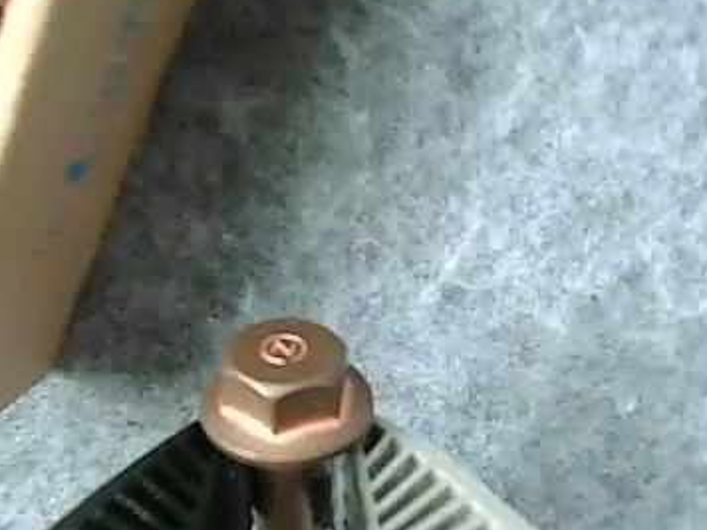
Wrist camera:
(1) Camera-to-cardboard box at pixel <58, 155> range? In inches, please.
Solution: 4.8
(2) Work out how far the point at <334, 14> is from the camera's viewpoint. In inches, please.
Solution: 5.7
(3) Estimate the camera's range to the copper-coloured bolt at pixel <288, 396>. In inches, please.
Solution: 4.2
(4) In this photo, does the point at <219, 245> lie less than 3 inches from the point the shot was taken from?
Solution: No
